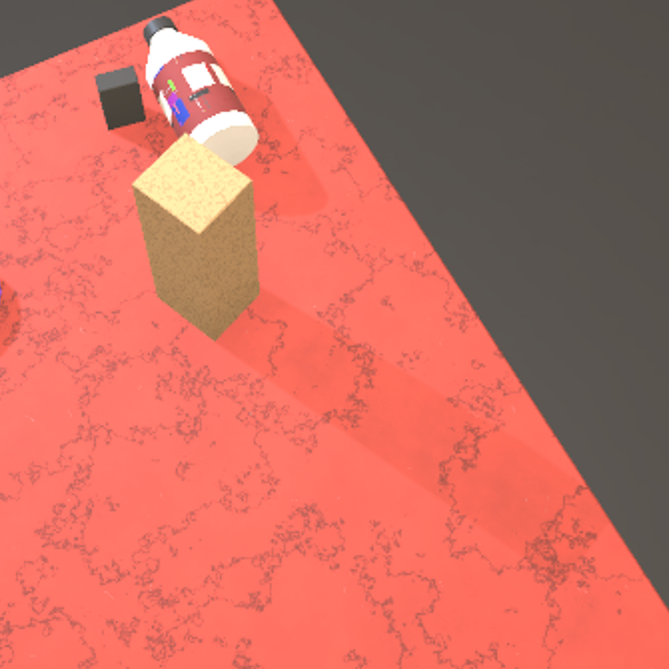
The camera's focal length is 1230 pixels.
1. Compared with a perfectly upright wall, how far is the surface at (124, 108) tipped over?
0 degrees
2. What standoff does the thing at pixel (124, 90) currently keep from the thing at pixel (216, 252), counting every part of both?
14.4 centimeters
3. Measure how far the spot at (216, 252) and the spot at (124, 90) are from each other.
23.5 centimeters
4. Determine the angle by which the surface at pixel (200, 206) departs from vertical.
90 degrees
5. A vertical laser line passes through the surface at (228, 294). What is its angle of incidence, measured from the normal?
90 degrees
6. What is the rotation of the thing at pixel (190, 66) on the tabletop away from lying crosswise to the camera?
63 degrees
